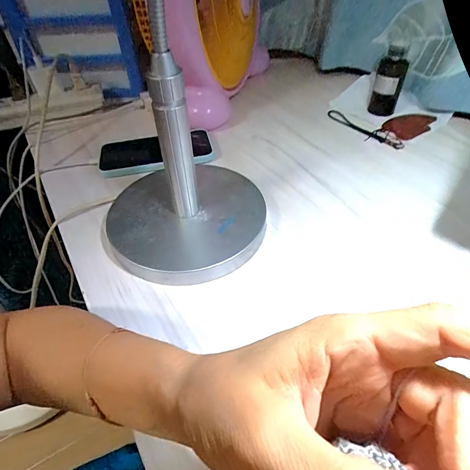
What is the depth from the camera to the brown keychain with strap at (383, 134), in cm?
55.2
